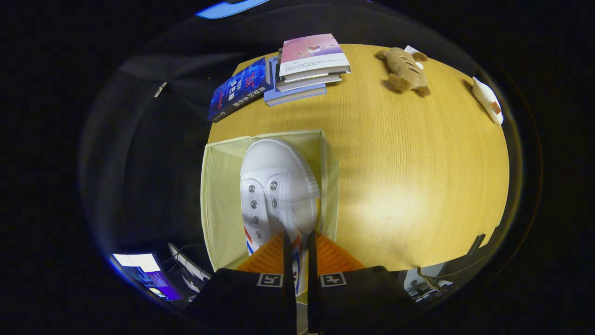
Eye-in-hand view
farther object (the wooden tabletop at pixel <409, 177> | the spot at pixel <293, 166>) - the wooden tabletop at pixel <409, 177>
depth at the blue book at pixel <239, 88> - 14.4in
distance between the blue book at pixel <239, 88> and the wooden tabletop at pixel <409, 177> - 20.6in
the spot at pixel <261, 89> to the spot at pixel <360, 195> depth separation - 1.9in
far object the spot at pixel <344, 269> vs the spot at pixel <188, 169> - the spot at pixel <188, 169>
